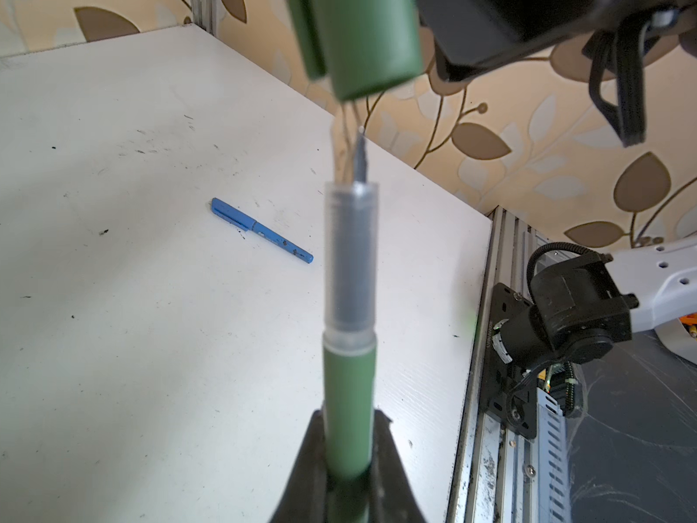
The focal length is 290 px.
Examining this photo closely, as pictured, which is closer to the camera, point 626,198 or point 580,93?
point 580,93

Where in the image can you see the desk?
[112, 316]

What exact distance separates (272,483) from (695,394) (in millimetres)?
683

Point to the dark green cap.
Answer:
(365, 45)

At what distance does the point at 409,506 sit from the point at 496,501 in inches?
12.64

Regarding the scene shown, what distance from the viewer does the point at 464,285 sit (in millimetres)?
440

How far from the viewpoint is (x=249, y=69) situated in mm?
563

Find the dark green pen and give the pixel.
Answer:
(350, 362)

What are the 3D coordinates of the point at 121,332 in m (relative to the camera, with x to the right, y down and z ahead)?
(-0.200, 0.058, 0.256)

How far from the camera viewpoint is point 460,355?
0.37m

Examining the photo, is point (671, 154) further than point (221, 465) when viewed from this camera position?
Yes

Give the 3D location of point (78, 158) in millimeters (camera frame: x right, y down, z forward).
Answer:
(-310, -110, 334)

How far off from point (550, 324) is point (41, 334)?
464 millimetres

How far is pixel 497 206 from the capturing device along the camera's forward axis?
24.22 inches

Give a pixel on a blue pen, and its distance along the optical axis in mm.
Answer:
(261, 231), 355 mm

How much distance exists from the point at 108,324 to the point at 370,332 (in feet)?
0.96

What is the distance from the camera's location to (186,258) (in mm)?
313

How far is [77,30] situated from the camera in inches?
17.89

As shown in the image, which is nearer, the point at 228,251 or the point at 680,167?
the point at 228,251

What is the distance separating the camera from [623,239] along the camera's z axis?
1.807ft

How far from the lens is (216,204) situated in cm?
35.2
